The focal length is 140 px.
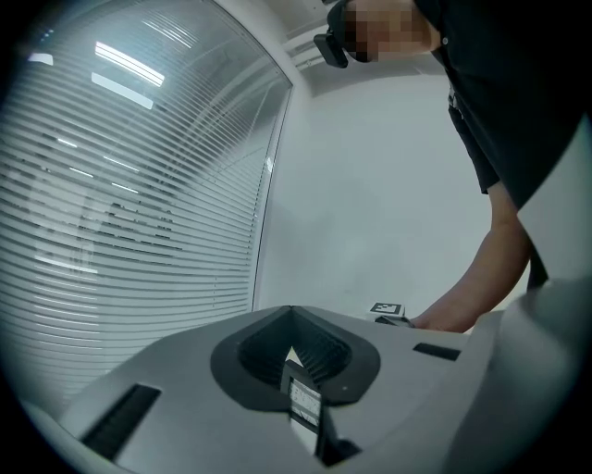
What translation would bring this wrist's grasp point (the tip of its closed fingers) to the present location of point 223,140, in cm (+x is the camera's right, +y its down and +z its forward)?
(-26.4, -40.2, 29.9)

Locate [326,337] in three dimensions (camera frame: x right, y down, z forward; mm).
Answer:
(18, 56, 68)

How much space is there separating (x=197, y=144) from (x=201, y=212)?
0.715ft

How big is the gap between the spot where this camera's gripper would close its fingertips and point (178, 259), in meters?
0.391

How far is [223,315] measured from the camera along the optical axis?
1.440 ft

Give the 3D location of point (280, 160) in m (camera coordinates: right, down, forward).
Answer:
(-0.080, -0.434, 0.727)

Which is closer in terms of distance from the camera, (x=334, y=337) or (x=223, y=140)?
(x=334, y=337)

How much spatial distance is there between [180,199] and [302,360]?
1.475 ft

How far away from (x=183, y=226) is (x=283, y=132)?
30.66 inches

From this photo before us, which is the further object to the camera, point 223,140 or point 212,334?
point 223,140

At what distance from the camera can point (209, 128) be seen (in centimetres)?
35.4

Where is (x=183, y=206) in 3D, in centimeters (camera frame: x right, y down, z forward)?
(-31.6, -8.7, 33.0)

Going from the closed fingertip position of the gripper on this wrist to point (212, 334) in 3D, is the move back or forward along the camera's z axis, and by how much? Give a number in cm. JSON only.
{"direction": "back", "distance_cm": 5.1}

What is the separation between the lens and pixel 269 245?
65.0cm

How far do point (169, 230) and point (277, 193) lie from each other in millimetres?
503

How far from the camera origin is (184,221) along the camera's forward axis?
335 mm

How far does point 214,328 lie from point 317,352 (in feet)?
0.210

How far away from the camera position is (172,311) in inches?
11.20

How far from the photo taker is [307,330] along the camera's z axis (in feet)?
0.269

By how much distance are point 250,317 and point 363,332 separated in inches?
2.74

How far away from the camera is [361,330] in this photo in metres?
0.065

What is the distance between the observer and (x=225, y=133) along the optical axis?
409 millimetres

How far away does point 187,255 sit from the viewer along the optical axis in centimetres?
34.1
